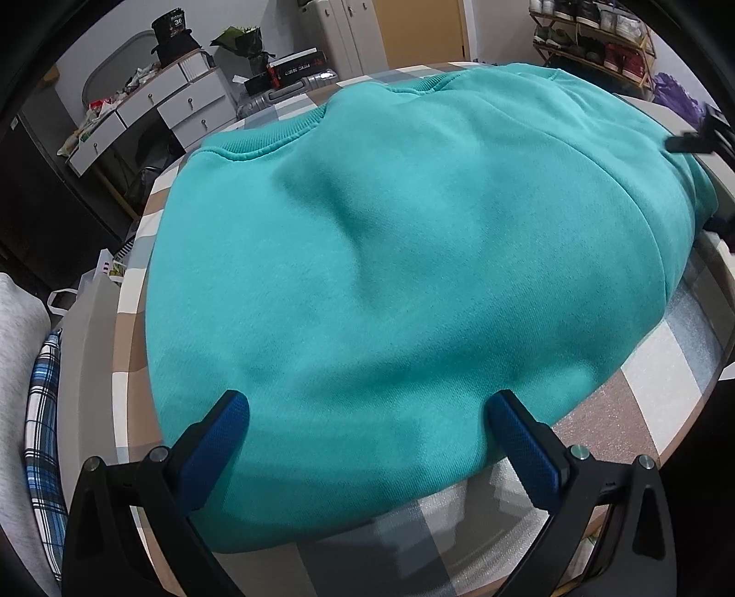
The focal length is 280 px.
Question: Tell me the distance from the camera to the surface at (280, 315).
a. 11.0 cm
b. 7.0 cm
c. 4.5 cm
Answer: a.

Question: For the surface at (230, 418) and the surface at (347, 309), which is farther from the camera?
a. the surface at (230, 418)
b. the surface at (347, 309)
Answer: b.

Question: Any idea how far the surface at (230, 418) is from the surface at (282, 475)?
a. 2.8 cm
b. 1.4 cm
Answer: a.

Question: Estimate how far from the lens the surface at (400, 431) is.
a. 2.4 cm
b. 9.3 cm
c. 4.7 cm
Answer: b.

